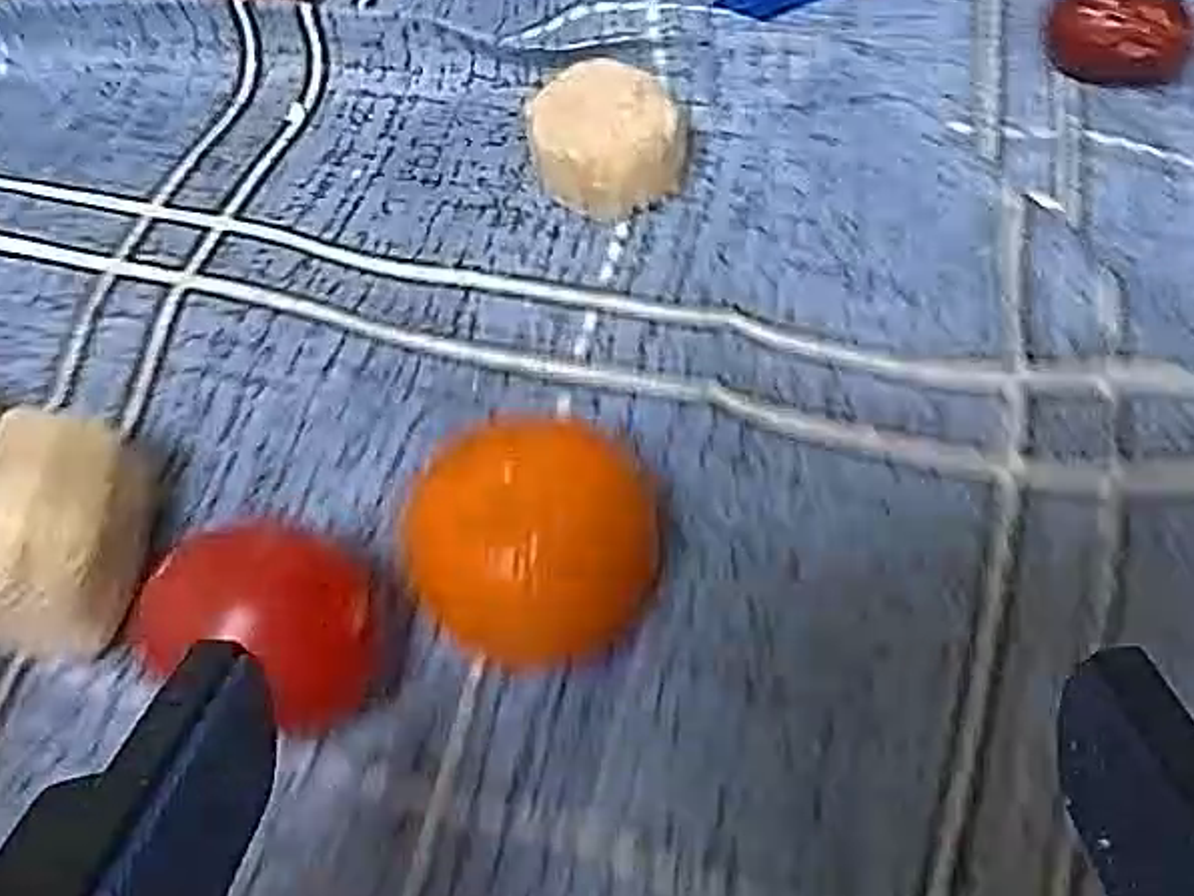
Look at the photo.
Input: If your gaze crosses the photo side to side and lands on the orange at [531, 522] earlier than the tomato at [263, 586], which edge is it heading toward, right or left?
a: right
b: left
Output: b: left
Input: In a horizontally flipped copy of this photo, which side would the tomato at [263, 586] be on compared with the orange at [531, 522], left or right?
a: left
b: right
Output: b: right
